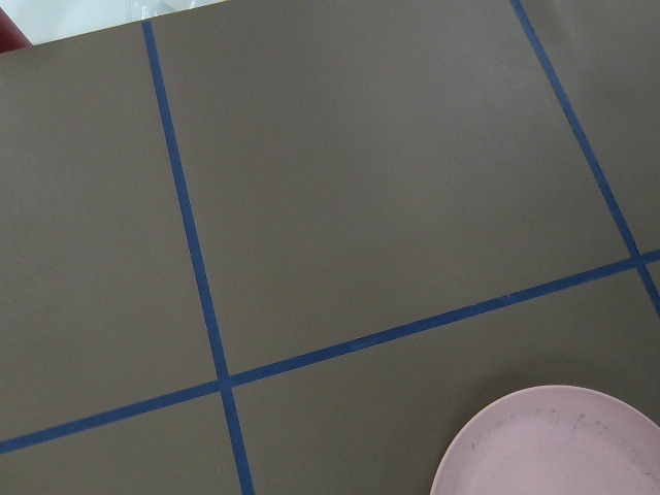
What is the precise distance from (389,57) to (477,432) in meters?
0.37

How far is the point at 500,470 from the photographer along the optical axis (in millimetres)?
397

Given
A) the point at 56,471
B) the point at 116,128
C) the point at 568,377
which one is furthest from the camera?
the point at 116,128

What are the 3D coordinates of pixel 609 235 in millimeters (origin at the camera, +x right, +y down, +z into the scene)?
(265, -14, 454)

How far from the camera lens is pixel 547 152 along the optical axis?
1.552ft

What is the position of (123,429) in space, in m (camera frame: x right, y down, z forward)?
(-0.171, 0.148, 0.396)

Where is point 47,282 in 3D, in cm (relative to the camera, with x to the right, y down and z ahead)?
(-25.0, 2.8, 42.3)

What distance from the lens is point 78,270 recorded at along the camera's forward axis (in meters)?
0.43

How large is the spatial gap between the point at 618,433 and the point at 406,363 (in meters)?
0.19

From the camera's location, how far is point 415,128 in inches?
18.66

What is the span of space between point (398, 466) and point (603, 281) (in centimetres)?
25.2

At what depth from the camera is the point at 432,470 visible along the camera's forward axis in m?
0.40

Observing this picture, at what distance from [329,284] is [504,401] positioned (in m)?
0.18

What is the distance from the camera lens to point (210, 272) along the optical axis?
431 mm

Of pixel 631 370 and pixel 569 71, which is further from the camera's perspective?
pixel 569 71

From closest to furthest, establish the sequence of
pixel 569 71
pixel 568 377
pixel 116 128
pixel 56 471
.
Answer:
pixel 56 471
pixel 568 377
pixel 116 128
pixel 569 71

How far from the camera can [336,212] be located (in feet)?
1.47

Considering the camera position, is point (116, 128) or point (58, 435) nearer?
point (58, 435)

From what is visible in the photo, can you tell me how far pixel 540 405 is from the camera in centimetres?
40.6

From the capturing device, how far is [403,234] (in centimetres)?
44.7

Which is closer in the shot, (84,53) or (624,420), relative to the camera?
(624,420)

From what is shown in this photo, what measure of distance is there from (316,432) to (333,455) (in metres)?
0.02

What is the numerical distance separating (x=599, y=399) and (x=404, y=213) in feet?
0.75
